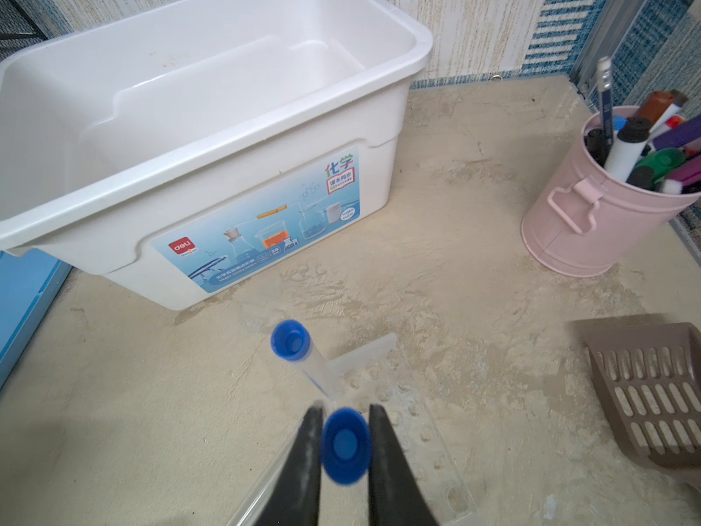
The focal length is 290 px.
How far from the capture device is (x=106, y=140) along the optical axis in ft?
1.066

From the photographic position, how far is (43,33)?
39.6 centimetres

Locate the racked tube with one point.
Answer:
(307,359)

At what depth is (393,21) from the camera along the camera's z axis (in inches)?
9.26

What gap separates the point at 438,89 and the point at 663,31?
0.274 m

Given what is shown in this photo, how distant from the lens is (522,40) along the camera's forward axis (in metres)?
0.459

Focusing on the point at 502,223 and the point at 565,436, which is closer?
the point at 565,436

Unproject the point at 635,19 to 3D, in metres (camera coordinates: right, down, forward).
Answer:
(0.395, -0.316, 0.414)

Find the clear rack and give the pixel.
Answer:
(384, 359)

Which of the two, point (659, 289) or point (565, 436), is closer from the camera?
point (565, 436)

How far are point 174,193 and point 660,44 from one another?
59.1 centimetres

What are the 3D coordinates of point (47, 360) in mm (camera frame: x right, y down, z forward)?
(-318, 95, 305)

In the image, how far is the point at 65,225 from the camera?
0.166m

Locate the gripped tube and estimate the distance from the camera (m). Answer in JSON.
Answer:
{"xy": [345, 449], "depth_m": 0.085}

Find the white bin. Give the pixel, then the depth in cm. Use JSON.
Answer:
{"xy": [185, 200], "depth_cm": 20.5}

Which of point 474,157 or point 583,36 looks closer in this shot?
point 474,157

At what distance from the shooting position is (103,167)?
1.045 feet

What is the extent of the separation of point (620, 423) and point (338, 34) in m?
0.421

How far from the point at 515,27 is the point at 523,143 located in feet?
0.612

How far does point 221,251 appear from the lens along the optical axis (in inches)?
10.51

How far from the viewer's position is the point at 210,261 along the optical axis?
27.1 centimetres
